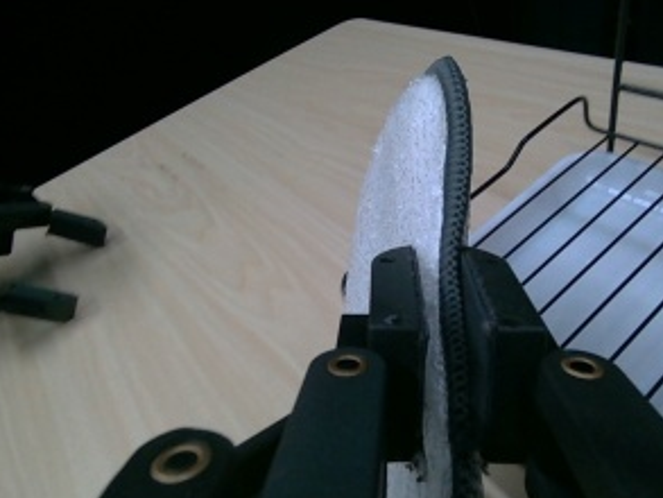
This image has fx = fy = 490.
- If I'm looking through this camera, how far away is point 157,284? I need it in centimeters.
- 37.0 cm.
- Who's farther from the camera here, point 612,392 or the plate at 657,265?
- The plate at 657,265.
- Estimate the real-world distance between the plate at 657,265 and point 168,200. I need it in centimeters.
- 38.4 cm.
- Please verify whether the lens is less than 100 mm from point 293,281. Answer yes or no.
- No.
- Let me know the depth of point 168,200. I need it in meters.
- 0.455 m.
